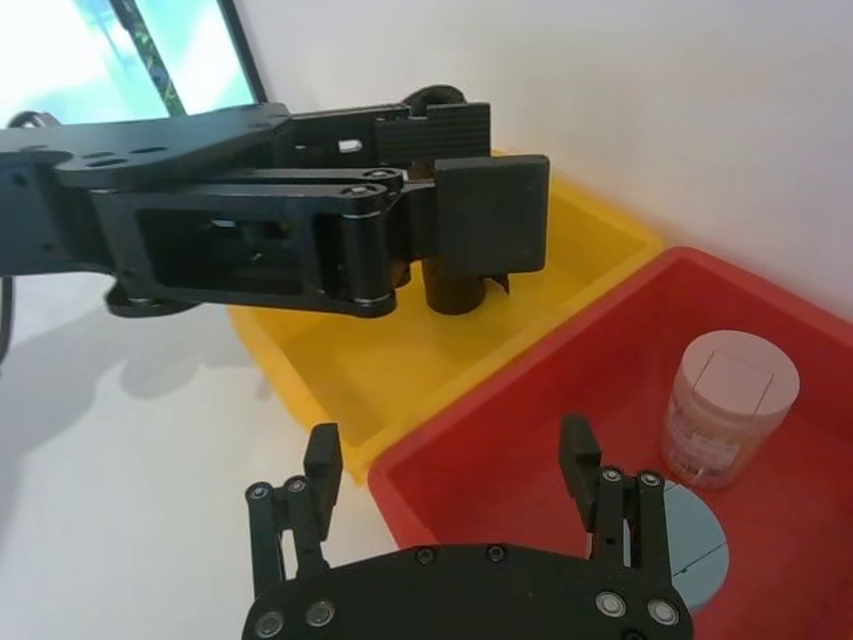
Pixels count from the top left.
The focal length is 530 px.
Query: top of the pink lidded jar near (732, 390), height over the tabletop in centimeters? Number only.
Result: 7.9
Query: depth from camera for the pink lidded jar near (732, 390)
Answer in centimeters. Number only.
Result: 23.7
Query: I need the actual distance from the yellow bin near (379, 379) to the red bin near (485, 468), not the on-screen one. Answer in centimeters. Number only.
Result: 10.6
